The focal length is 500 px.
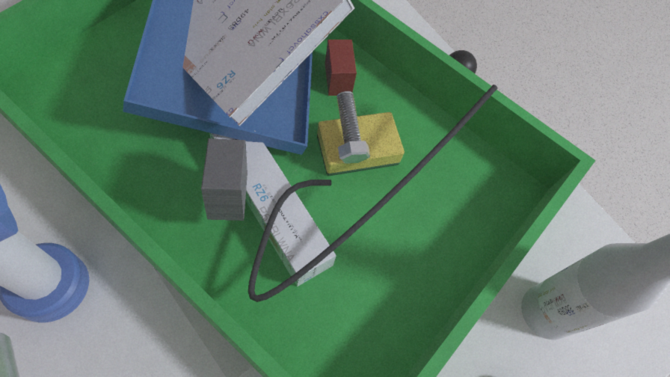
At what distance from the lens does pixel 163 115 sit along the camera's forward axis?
1.707 ft

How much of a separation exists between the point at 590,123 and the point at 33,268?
1.548m

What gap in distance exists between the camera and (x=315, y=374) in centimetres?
49.2

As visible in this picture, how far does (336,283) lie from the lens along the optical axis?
1.754 feet

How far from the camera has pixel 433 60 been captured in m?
0.603

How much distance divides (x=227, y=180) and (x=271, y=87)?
110 mm

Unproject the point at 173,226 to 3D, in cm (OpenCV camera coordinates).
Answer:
(-17.6, 4.1, 54.5)

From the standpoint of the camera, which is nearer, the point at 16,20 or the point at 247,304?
the point at 247,304

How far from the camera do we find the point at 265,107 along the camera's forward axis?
58.7cm

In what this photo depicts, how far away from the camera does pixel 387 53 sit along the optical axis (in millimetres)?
652

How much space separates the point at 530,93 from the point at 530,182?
1.061m

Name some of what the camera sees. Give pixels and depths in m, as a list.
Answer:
- sponge [369,131]: 0.588 m
- block [340,66]: 0.606 m

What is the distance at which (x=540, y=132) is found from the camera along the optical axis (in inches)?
22.16

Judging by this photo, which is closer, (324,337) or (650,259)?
(650,259)

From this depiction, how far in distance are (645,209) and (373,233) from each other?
1.198 metres

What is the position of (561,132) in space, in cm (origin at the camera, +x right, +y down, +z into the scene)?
(68.4, -16.9, 150.9)

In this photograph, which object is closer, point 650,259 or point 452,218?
point 650,259

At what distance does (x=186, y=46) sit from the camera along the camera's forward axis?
58.2cm
